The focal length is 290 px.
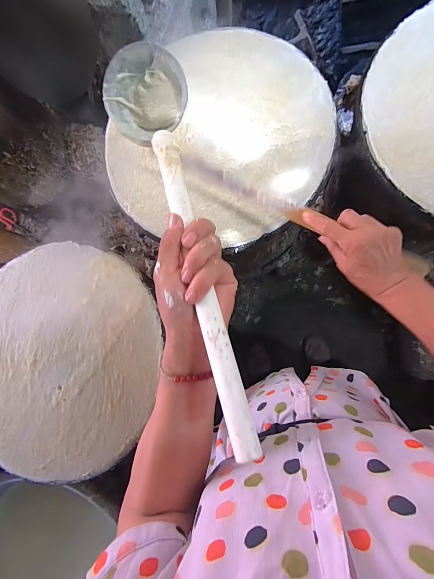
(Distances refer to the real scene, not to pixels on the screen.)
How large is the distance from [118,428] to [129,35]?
2.788ft

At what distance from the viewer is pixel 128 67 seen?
0.310 m

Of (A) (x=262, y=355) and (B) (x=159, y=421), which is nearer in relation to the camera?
(B) (x=159, y=421)

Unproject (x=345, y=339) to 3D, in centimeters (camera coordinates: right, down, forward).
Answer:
(52.5, 20.5, 119.7)

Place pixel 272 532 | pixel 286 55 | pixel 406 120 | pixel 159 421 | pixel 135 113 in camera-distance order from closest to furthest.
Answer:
pixel 272 532 < pixel 159 421 < pixel 135 113 < pixel 406 120 < pixel 286 55

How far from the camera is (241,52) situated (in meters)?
0.480

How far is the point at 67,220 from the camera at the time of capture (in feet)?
4.000

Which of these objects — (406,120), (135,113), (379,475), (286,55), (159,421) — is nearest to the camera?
(379,475)

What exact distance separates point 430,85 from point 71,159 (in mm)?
999

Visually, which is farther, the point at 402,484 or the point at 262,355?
the point at 262,355

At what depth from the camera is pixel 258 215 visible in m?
0.465

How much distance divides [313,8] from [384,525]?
5.594ft

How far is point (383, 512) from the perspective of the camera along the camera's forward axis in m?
0.194

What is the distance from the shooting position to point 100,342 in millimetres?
468

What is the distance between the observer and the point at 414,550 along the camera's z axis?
16.6 centimetres

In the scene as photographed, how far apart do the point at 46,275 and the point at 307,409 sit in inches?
18.30

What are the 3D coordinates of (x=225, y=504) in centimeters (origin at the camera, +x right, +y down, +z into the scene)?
(0.6, 17.3, 23.6)

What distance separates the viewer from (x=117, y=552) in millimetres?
242

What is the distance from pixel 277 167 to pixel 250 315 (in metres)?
0.676

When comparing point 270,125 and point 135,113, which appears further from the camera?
point 270,125

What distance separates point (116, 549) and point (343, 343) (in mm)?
1129

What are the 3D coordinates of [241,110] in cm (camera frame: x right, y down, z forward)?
(3.9, -28.7, 47.0)

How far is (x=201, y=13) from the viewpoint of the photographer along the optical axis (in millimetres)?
918
